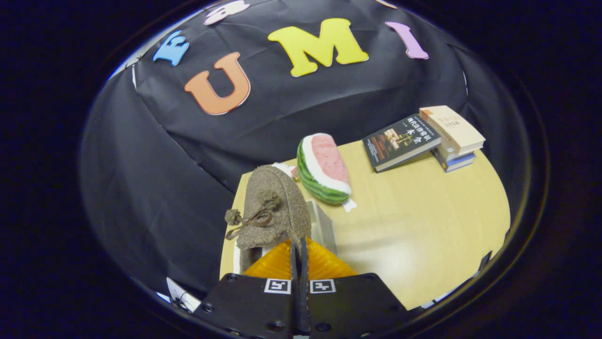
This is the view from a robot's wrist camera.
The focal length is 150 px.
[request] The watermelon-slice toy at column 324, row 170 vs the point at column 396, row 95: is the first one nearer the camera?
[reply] yes
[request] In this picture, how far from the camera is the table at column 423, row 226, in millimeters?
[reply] 285 millimeters
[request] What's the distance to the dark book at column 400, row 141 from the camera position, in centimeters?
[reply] 43.4 centimeters
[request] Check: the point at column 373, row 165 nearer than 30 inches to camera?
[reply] yes
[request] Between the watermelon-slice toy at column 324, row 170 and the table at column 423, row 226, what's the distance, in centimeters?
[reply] 33.9 centimeters
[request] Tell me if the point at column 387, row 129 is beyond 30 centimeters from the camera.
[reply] yes
